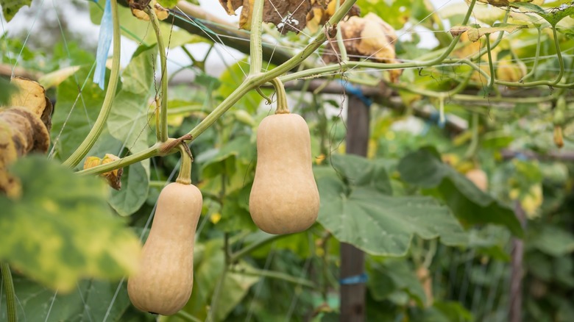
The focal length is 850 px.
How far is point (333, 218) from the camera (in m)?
1.643
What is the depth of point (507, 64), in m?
1.906
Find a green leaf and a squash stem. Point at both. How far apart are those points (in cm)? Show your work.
Green leaf: at (379, 211), depth ≈ 172.7 cm
Squash stem: at (163, 75), depth ≈ 117.3 cm
Difference in the image plane ≈ 42.0 cm
Depth difference = 172.7 - 117.3 = 55.4 cm
Straight-line distance = √(difference in the image plane² + depth difference²) = √(42.0² + 55.4²) = 69.5 cm
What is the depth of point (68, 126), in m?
1.559
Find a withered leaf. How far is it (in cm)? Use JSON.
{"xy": [366, 41], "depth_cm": 162.2}
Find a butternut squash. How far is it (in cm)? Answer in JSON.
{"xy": [168, 253], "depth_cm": 115.0}
